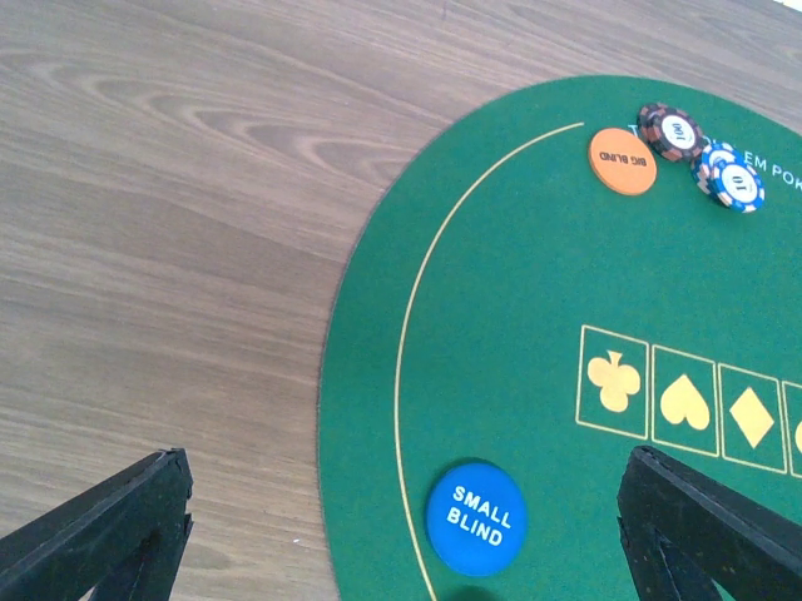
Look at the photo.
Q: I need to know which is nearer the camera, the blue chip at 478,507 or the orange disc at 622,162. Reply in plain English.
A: Checking the blue chip at 478,507 against the orange disc at 622,162, the one with less depth is the blue chip.
